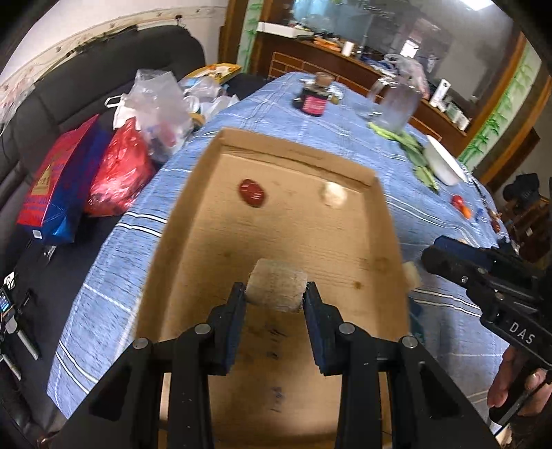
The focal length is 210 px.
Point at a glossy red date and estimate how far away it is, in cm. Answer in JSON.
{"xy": [252, 192], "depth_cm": 19.9}
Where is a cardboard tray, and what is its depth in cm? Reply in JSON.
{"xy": [296, 152], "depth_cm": 23.5}
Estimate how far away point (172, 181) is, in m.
0.204
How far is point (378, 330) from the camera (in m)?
0.174
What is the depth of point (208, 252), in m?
0.176
